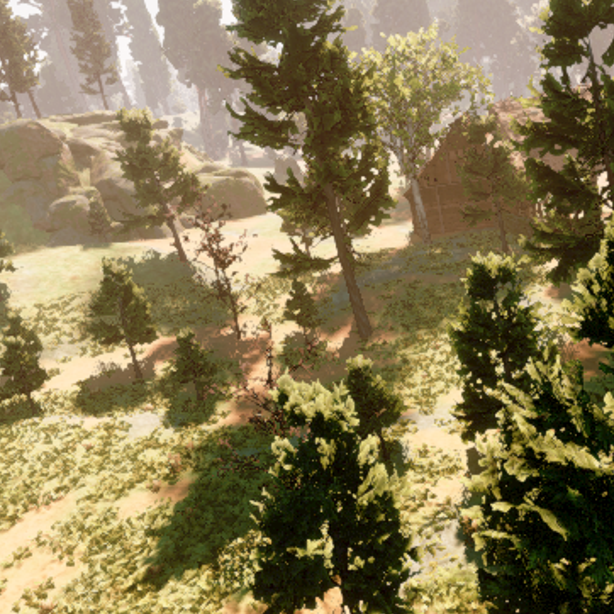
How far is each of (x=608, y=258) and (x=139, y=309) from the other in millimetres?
25367

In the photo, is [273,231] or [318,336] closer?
[318,336]

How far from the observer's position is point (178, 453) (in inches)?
808

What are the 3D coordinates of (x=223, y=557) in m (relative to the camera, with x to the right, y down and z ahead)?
(-2.07, 6.40, 15.40)

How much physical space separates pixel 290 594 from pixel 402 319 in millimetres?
20664

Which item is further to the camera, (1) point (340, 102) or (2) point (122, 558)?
(1) point (340, 102)

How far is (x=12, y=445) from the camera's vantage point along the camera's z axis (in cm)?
2267

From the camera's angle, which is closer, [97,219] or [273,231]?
[97,219]

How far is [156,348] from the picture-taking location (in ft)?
106

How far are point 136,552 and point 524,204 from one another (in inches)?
1210

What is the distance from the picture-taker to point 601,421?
5028mm

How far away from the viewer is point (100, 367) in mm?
30794

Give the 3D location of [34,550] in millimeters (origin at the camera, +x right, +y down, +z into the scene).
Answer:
(-7695, 6848, 17650)

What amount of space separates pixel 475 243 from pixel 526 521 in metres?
31.9

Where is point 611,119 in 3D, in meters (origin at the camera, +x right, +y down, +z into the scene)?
(10.06, -6.18, 16.32)

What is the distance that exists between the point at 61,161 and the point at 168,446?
35221 mm

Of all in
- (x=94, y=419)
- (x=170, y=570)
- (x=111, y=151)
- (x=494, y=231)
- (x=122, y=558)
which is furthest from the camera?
(x=111, y=151)

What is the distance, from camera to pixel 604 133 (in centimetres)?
1785

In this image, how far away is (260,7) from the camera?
21315 millimetres

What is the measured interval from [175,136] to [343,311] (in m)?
46.2

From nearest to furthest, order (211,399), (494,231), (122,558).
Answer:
(122,558)
(211,399)
(494,231)

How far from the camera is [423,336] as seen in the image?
27308 mm

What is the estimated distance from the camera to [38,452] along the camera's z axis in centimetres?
2207
